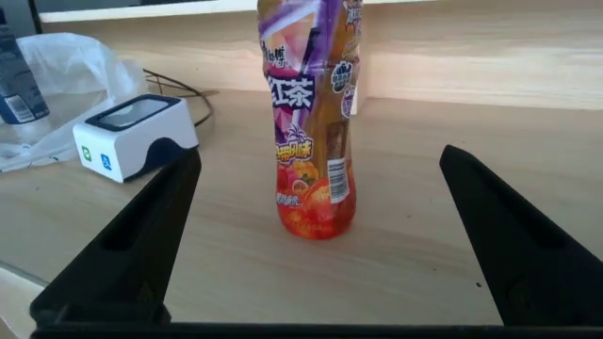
<question>Depth to the point at (558, 296), please. (Unit: metres) No need to be exact.</question>
<answer>0.07</answer>
<question>Compute the norm of the vector from the point at (80, 299) to the point at (578, 298). (Unit: metres) No need to be exact.</question>
<answer>0.10</answer>
<question>Give me the depth of the point at (252, 47). (Unit: metres) No need to be exact.</question>
<answer>0.60</answer>
